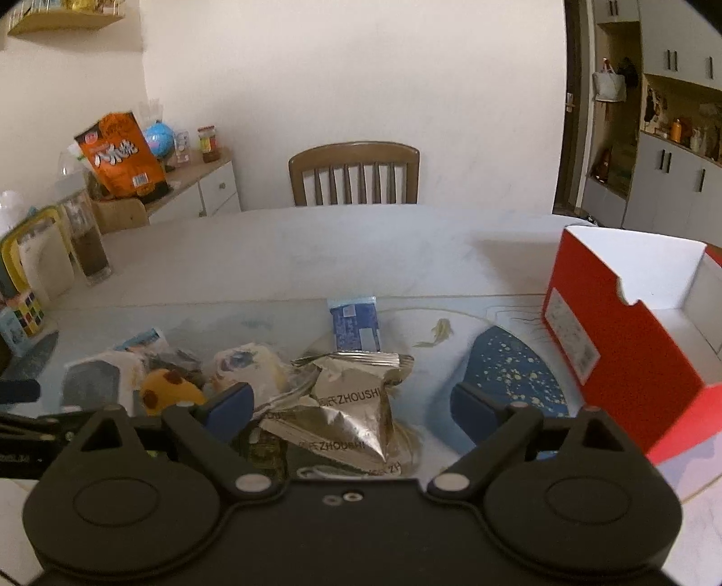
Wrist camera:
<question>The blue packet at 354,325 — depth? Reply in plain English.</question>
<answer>The camera is 32 centimetres from the blue packet at 354,325.</answer>
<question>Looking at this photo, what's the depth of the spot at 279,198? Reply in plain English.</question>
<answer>125 centimetres from the camera.</answer>
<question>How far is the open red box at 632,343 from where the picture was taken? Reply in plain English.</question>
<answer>Depth: 18 centimetres.</answer>
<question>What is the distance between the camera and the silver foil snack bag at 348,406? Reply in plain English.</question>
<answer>I'd estimate 22 centimetres.</answer>
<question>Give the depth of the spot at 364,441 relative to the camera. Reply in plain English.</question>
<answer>Somewhere near 22 centimetres.</answer>
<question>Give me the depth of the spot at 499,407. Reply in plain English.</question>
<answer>That's 9 centimetres.</answer>
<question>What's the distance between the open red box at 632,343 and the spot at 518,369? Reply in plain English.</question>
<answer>They're about 12 centimetres apart.</answer>
